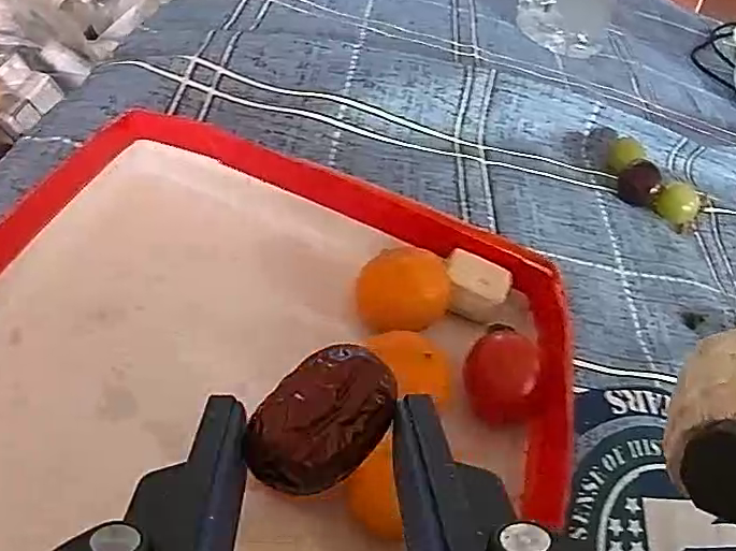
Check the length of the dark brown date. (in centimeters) 3.0
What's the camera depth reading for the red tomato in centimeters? 22.0
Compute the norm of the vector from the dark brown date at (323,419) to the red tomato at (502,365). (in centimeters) 12.7
